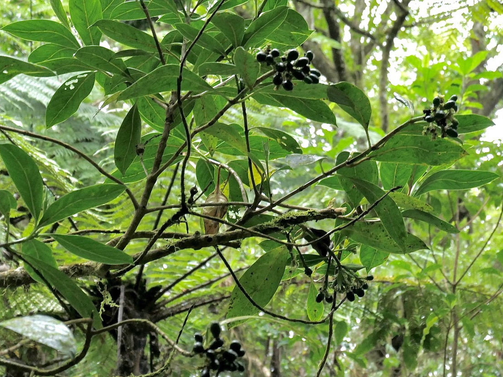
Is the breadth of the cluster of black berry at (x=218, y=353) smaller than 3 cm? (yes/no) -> no
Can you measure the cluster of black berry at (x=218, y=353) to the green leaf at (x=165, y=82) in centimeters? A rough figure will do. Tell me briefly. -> Around 32 cm.
